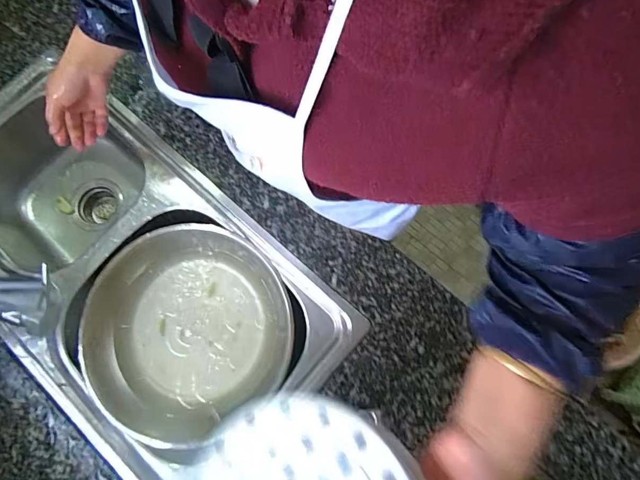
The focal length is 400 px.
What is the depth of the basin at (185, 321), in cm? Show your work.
Opposite edges: (187, 223), (187, 447)
True span ≈ 34.5 cm
Span in the image = 447 - 223 = 224 px
Distance = focal length * true span / span in the image = 400 * 34.5 / 224 = 61.6 cm
